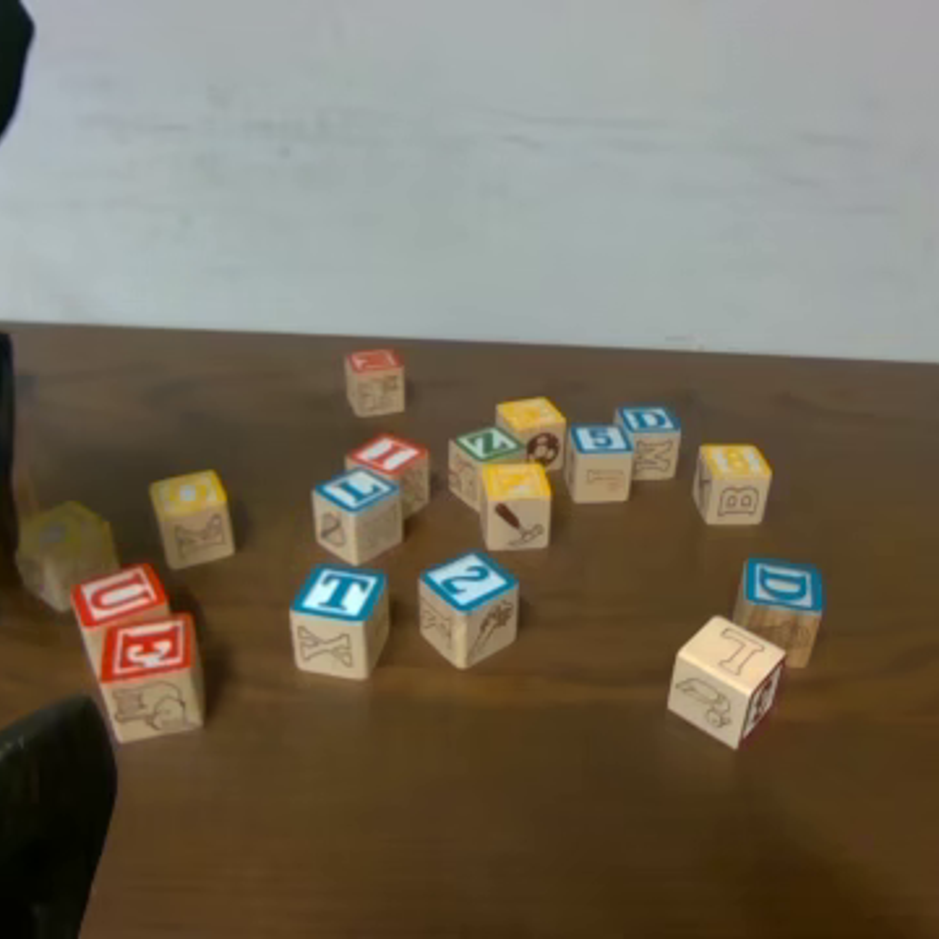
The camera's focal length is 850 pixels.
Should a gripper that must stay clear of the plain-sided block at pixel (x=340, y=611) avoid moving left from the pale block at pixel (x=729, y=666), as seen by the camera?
yes

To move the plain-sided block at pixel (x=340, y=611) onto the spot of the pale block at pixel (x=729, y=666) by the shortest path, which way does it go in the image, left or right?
right

